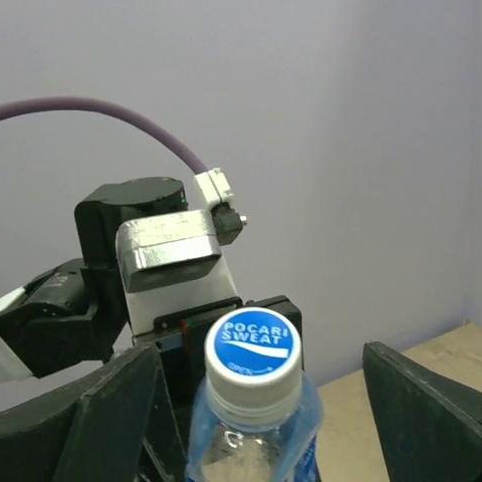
The white cap is roughly 2.9 cm across.
